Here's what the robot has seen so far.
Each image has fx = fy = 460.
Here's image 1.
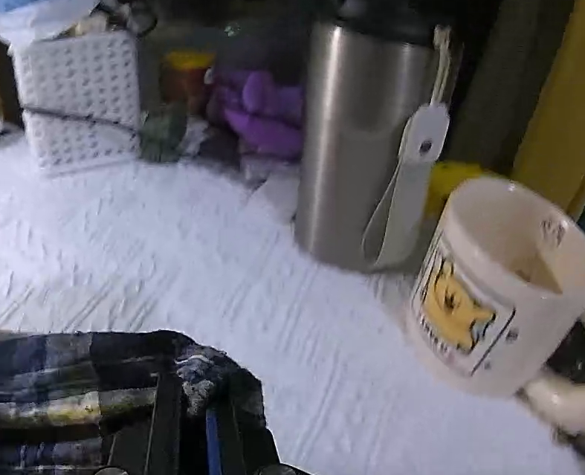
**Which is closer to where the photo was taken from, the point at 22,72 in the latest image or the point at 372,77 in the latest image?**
point at 372,77 in the latest image

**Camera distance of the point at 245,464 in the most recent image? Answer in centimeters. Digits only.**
8.0

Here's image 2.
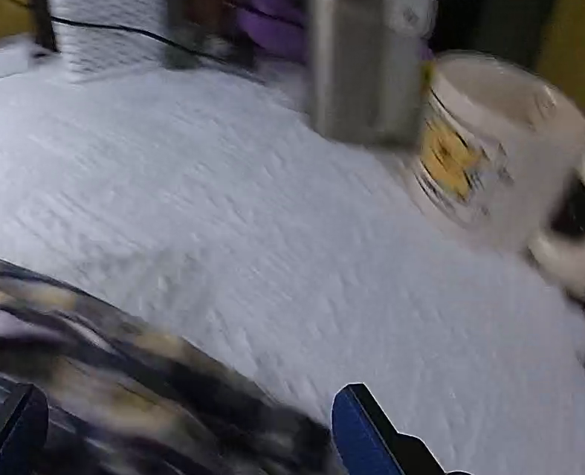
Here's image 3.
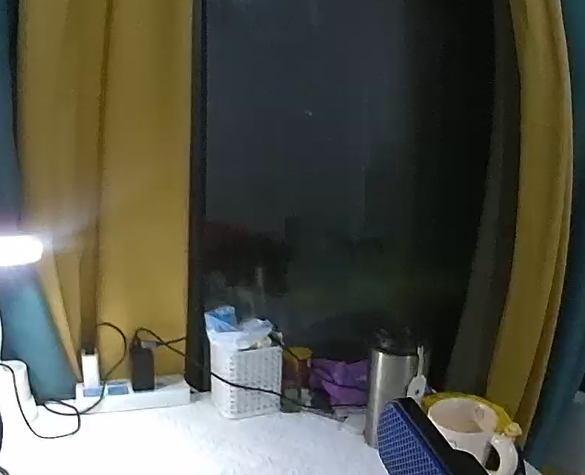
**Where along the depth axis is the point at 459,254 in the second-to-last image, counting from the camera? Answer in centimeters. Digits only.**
24.9

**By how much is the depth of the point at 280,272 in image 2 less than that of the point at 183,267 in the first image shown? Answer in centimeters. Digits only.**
5.3

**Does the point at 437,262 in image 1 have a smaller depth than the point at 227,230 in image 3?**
yes

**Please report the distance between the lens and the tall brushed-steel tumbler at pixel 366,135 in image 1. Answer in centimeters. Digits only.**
23.6

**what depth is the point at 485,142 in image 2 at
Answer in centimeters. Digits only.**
21.5

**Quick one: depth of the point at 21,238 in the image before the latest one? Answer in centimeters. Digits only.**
22.5

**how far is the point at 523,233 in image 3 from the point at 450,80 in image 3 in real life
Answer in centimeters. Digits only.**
35.7

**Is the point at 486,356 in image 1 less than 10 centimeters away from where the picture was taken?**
no

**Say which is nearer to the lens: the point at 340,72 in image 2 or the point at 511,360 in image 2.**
point at 511,360 in image 2

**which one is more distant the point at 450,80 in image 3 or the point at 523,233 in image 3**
point at 450,80 in image 3

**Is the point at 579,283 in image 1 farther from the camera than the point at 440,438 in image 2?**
yes

